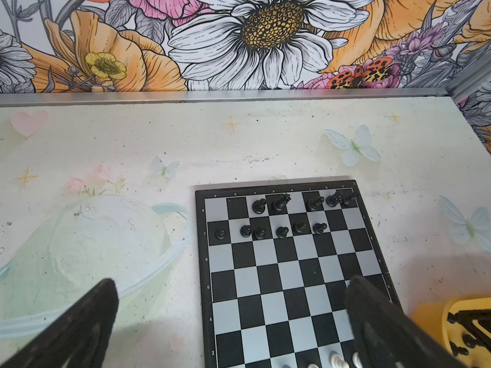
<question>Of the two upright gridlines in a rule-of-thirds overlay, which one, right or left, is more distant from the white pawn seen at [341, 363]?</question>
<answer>left</answer>
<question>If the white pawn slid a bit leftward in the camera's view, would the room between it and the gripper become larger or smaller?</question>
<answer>smaller</answer>
